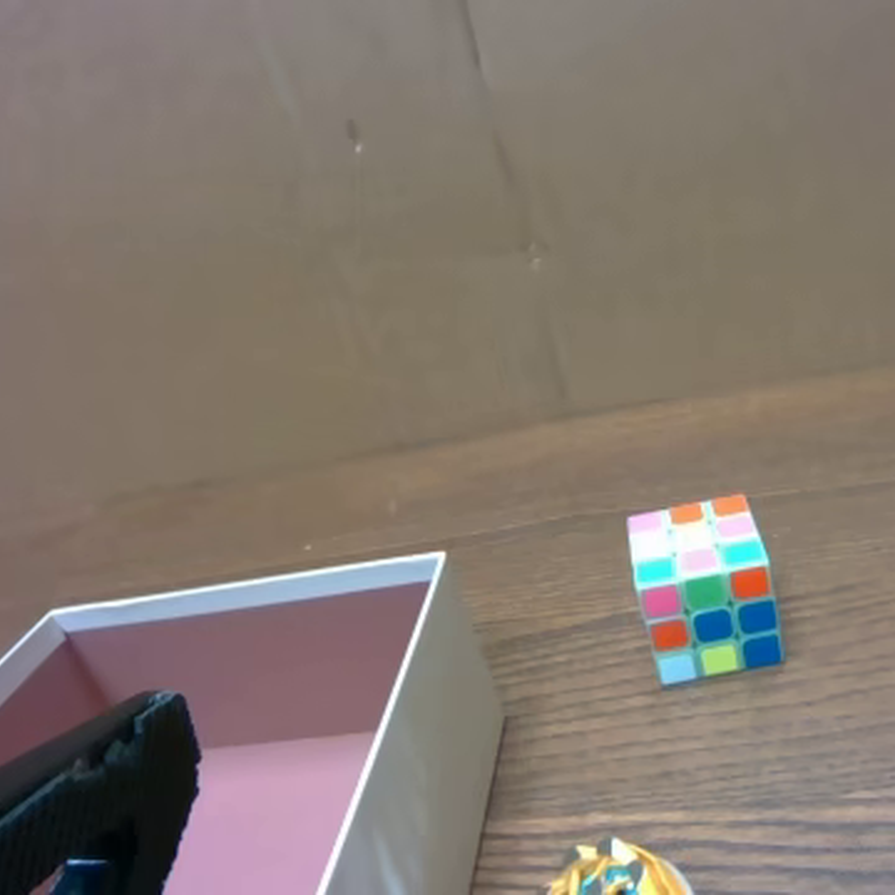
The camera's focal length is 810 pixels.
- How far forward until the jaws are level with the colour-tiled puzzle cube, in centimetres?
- 21.4cm along the approach axis.
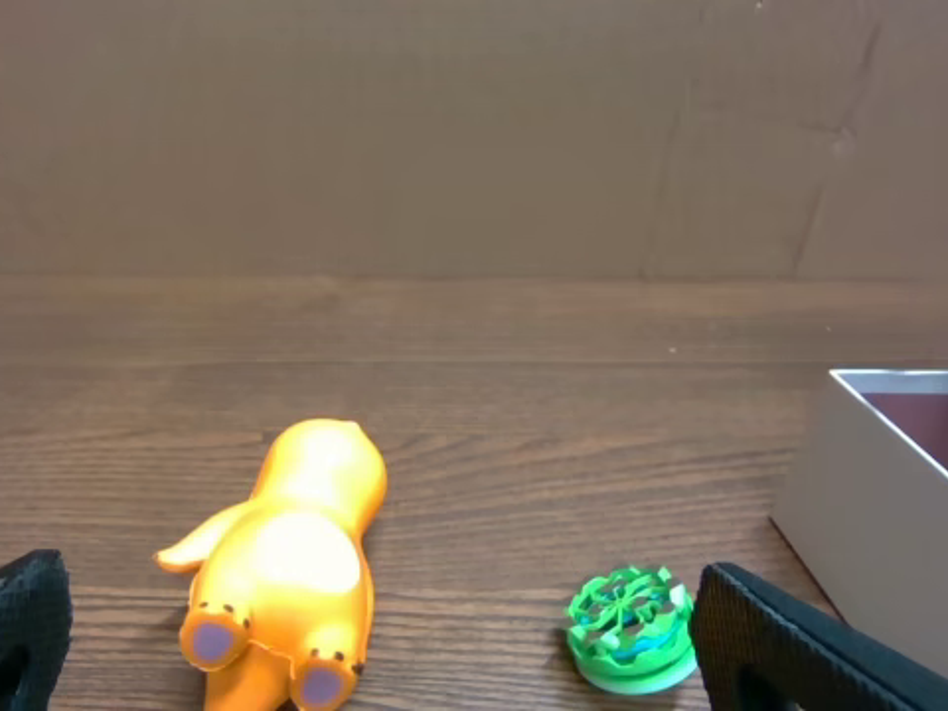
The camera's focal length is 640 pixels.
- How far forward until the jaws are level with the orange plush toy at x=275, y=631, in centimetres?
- 7.8cm along the approach axis.
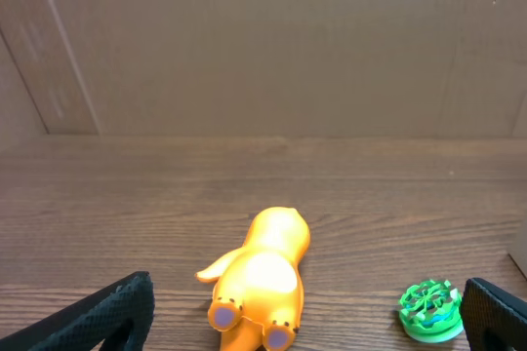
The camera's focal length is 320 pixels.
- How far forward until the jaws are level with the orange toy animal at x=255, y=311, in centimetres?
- 7.8cm along the approach axis.
